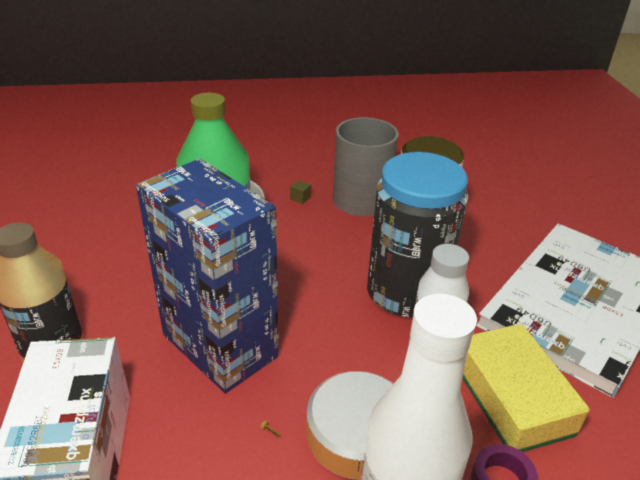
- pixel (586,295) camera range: 0.631m.
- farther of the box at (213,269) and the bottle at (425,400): The box.
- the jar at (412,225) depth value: 0.546m.
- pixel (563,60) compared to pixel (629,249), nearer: Pixel (629,249).
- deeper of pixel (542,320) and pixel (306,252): Pixel (306,252).
